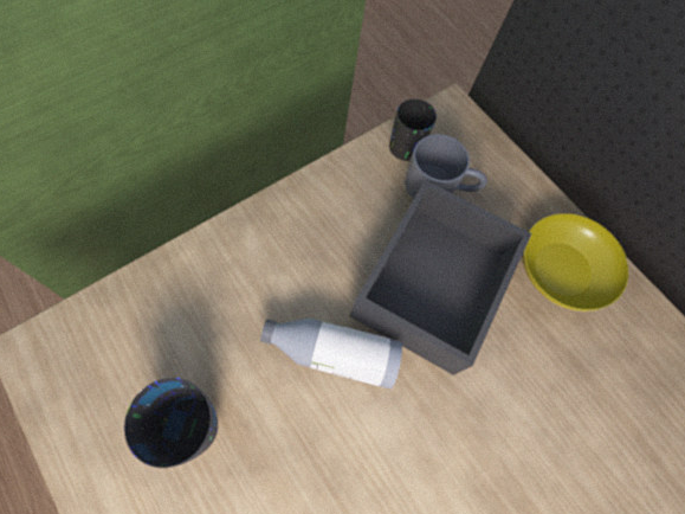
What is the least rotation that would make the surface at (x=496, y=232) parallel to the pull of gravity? approximately 0 degrees
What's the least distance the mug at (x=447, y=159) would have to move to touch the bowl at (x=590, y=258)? approximately 3 inches
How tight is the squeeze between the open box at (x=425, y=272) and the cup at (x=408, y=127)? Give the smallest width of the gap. approximately 3 inches
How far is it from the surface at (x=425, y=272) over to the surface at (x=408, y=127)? approximately 9 inches
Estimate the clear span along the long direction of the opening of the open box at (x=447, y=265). approximately 7 inches
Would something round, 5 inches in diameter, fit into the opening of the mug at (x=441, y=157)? no
